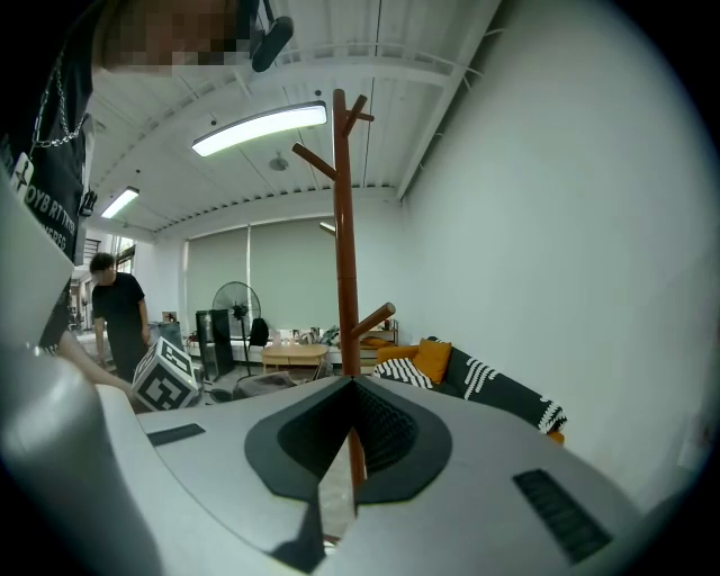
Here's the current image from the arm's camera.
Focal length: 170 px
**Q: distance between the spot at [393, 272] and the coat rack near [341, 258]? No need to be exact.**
About 2.3 m.

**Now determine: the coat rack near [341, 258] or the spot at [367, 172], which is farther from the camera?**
Farther: the spot at [367, 172]

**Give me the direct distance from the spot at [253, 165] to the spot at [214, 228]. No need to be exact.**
Around 1.6 m.

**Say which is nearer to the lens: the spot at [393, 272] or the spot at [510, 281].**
Should be the spot at [510, 281].

